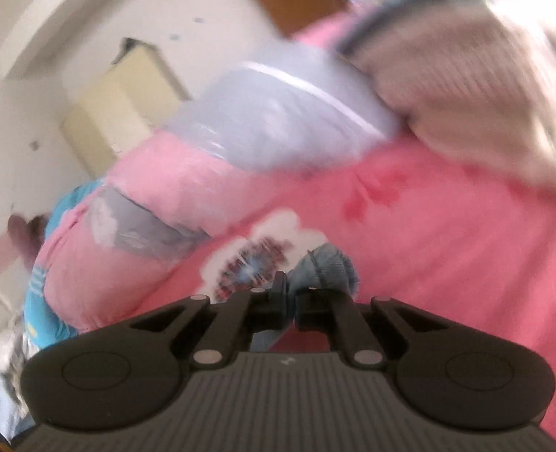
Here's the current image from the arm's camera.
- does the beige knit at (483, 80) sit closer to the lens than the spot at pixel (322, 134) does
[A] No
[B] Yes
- B
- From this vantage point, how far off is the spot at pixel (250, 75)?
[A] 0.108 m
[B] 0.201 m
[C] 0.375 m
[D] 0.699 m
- C
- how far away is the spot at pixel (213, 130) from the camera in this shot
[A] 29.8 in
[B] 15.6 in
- B
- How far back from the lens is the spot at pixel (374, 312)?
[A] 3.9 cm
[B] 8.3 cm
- B
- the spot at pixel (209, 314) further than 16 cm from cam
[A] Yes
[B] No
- B
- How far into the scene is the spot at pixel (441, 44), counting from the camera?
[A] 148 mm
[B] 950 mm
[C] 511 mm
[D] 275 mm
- A
